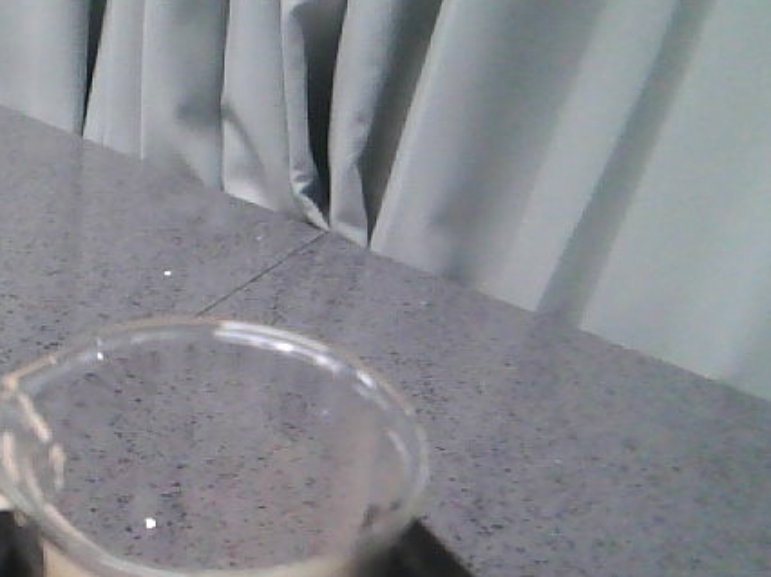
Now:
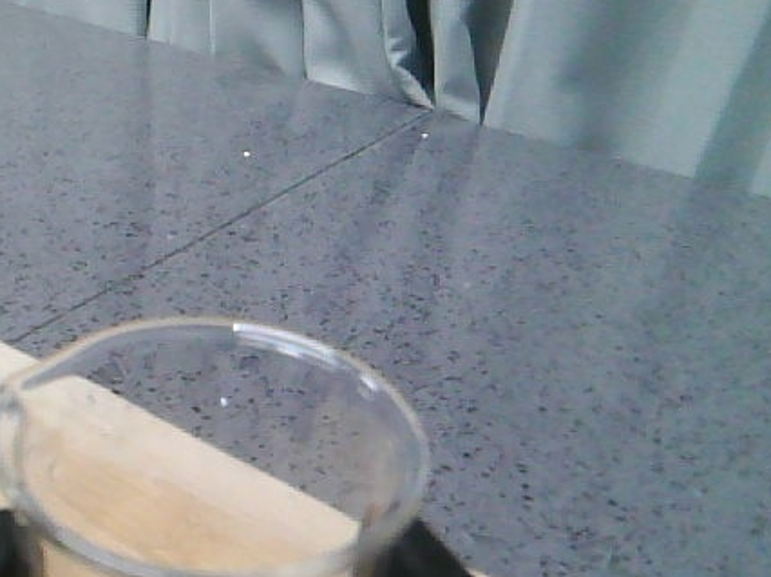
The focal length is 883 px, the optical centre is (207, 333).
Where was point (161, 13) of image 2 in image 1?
[98, 117]
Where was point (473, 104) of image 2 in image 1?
[361, 231]
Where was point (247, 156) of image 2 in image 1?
[168, 275]
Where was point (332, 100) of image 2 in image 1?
[243, 216]
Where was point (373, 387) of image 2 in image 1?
moved
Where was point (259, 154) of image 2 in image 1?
[178, 274]
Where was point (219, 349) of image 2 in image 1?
moved
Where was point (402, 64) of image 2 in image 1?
[304, 192]
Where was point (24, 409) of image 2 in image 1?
moved
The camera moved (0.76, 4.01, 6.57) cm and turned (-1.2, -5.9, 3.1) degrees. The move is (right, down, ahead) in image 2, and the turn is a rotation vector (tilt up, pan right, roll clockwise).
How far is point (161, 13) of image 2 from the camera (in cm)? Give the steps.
Same point in image 1: (98, 117)
Lens distortion: small
Corrected for the turn = (98, 117) rotated by (1.2, 5.9, -3.1) degrees = (177, 103)
Shift in y = 103 - 13 = 90 px
Pixels from centre = 103 - 333 = -230 px
Depth = (focal length * move down - pixels from centre * move ahead) / shift = (883 * 4.01 - (-230) * 6.57) / 90 = (3540.83 - (-1511.1)) / 90 = 5051.93 / 90 = 56.1 cm
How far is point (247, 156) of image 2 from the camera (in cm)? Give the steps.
Same point in image 1: (168, 275)
Lens distortion: small
Corrected for the turn = (168, 275) rotated by (1.2, 5.9, -3.1) degrees = (255, 256)
Shift in y = 256 - 156 = 100 px
Pixels from centre = 256 - 333 = -77 px
Depth = (focal length * move down - pixels from centre * move ahead) / shift = (883 * 4.01 - (-77) * 6.57) / 100 = (3540.83 - (-505.89)) / 100 = 4046.72 / 100 = 40.5 cm
